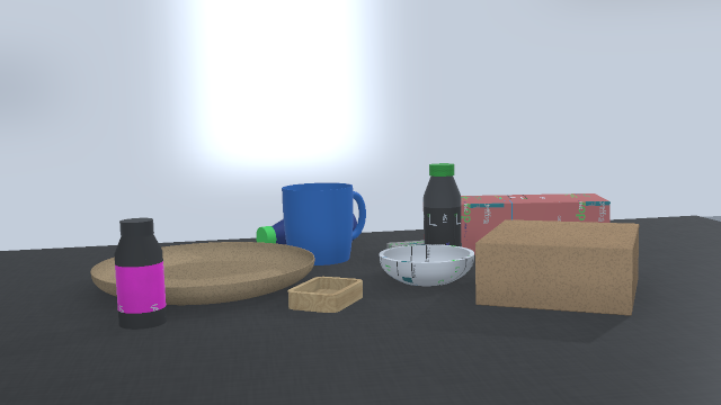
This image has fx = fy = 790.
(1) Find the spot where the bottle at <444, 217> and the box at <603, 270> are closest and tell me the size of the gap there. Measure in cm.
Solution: 6
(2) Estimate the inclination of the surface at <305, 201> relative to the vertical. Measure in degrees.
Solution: 0
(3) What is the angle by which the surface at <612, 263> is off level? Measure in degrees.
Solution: 90
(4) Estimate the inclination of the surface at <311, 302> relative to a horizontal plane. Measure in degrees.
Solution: 90
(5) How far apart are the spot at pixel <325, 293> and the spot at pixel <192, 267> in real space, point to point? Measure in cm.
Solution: 22
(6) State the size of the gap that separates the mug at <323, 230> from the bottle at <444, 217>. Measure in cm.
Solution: 10
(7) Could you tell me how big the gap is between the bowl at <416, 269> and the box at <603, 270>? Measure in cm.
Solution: 2
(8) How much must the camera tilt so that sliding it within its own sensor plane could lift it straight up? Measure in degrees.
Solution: 7
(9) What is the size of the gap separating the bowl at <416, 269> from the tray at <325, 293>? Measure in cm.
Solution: 5
